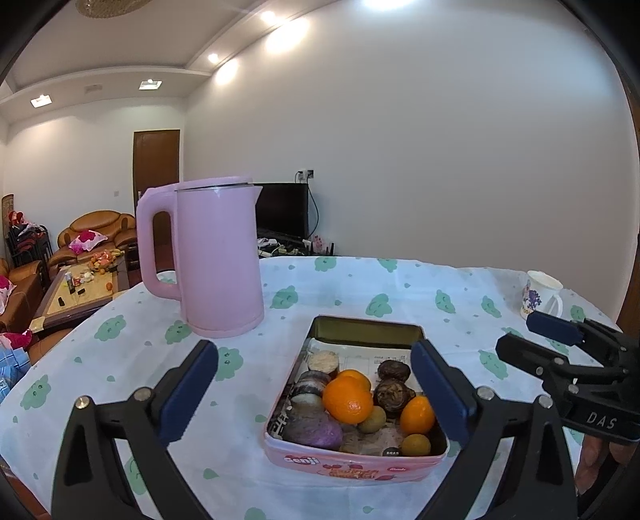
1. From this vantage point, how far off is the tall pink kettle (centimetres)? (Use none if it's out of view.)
That's 31.2 cm.
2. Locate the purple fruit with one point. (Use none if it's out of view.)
(313, 432)
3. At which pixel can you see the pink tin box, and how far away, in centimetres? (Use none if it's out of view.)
(352, 466), 14.1 cm
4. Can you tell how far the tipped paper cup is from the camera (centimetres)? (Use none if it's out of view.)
none
